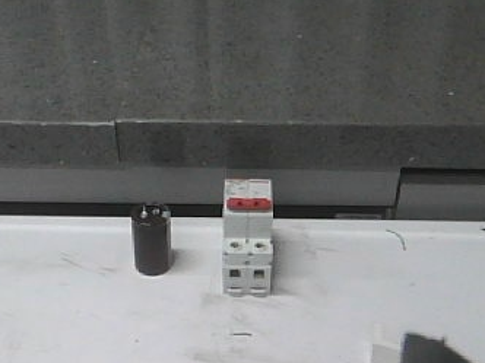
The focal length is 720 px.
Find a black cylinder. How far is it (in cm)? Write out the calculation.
Pixel: (149, 216)
Edges: (150, 204), (150, 274)
Span in pixels = 274 − 204 = 70 px
Actual span ≈ 5.6 cm
Depth = focal length × actual span / span in pixels = 720 × 5.6 / 70 = 57.6 cm
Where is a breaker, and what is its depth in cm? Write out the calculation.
Pixel: (247, 197)
Edges: (247, 180), (247, 293)
Span in pixels = 293 − 180 = 113 px
Actual span ≈ 8.3 cm
Depth = focal length × actual span / span in pixels = 720 × 8.3 / 113 = 52.9 cm
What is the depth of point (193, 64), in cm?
62.8
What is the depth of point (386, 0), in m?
0.73
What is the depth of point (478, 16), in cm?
68.2
